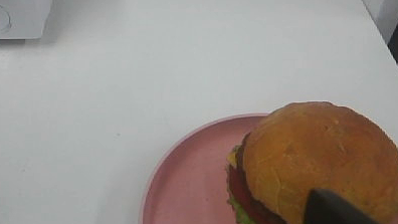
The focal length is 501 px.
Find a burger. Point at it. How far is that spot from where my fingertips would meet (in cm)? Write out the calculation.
Where the fingertips would meet: at (154, 221), depth ≈ 12.0 cm
Burger: at (313, 173), depth ≈ 30.6 cm
Ahead = object depth − fingertip depth = 30.6 − 12.0 = 18.6 cm
Right of the fingertips ≈ 9.7 cm
Down from the fingertips ≈ 1.9 cm
Straight-line distance = √(ahead² + right² + down²) = √(18.6² + 9.7² + 1.9²) = 21.1 cm
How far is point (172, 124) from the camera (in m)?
0.459
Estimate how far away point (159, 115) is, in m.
0.467
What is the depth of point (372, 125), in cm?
32.3
